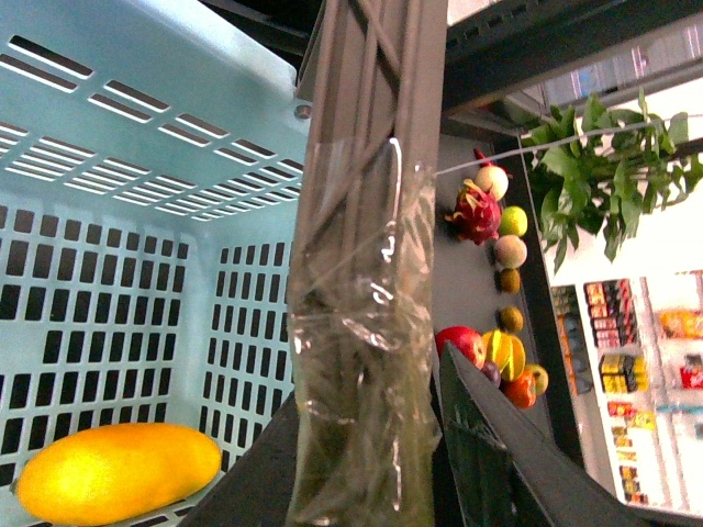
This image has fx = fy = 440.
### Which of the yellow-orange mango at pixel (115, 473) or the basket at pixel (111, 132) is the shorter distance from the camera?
the basket

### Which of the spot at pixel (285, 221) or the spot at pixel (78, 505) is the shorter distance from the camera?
the spot at pixel (78, 505)

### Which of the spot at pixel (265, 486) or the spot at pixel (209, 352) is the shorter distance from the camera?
the spot at pixel (265, 486)

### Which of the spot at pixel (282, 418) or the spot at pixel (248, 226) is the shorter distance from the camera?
the spot at pixel (282, 418)

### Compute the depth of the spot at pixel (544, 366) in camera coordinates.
roughly 1.282 metres

